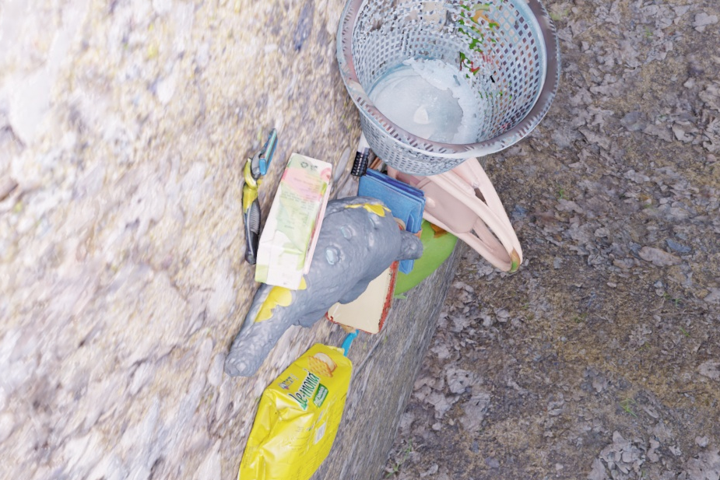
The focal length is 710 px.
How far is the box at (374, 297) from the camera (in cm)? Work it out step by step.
Endpoints: (326, 318), (398, 264)
Actual span ≈ 12.2 cm
Span in pixels = √((398 − 326)² + (318 − 264)²) = 90 px
Distance from the camera = focal length × actual span / span in pixels = 710 × 12.2 / 90 = 96.2 cm
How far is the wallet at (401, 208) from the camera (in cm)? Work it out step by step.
Endpoints: (361, 176), (412, 269)
Actual span ≈ 14.8 cm
Span in pixels = √((412 − 361)² + (269 − 176)²) = 106 px
Distance from the camera = focal length × actual span / span in pixels = 710 × 14.8 / 106 = 99.1 cm
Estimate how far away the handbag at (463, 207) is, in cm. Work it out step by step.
Endpoints: (387, 167), (521, 262)
Actual span ≈ 23.1 cm
Span in pixels = √((521 − 387)² + (262 − 167)²) = 164 px
Distance from the camera = focal length × actual span / span in pixels = 710 × 23.1 / 164 = 100.0 cm
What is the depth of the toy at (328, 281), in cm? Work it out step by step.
Endpoints: (224, 369), (415, 235)
Actual span ≈ 25.0 cm
Span in pixels = √((415 − 224)² + (369 − 235)²) = 233 px
Distance from the camera = focal length × actual span / span in pixels = 710 × 25.0 / 233 = 76.2 cm
